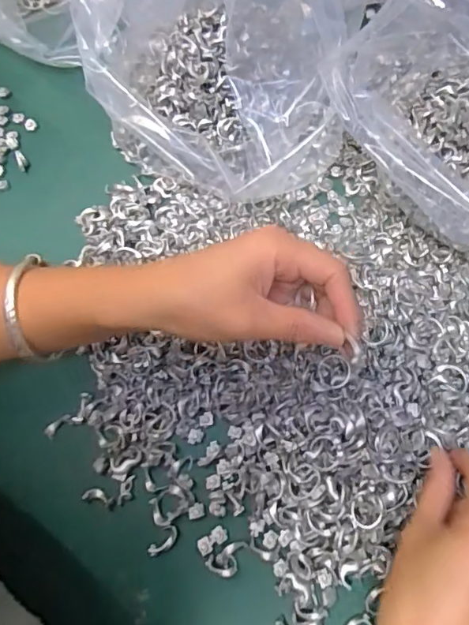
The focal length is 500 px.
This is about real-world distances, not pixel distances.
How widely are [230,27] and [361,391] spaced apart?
11.11 inches

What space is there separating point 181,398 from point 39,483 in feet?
0.341

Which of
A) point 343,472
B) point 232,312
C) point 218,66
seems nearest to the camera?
point 232,312

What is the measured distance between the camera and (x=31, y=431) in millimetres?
382

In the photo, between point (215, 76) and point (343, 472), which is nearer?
point (343, 472)

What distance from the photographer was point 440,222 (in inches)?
12.73

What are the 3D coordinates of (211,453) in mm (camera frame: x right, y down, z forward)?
(-9, 86, 351)

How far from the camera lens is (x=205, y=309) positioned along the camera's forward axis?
0.258 metres

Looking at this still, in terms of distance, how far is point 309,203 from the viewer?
390mm

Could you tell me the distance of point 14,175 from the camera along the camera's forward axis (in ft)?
1.483

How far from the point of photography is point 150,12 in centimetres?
37.9

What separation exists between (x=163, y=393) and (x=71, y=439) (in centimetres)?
6.8

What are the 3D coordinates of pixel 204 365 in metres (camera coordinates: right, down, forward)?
(-0.015, 0.030, 0.357)

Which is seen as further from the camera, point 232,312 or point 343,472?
point 343,472

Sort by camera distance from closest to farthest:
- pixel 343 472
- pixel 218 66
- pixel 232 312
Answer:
pixel 232 312 < pixel 343 472 < pixel 218 66

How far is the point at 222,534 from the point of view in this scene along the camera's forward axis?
33.9cm

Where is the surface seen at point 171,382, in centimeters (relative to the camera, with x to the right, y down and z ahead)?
(-3.7, 4.1, 36.1)

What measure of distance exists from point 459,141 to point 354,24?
0.391 ft

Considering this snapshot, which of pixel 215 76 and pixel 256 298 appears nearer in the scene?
pixel 256 298

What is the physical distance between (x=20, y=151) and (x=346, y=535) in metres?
0.400

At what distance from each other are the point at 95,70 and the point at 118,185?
9.7 cm

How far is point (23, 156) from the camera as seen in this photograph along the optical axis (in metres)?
0.455

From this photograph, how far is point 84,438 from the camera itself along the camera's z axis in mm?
374
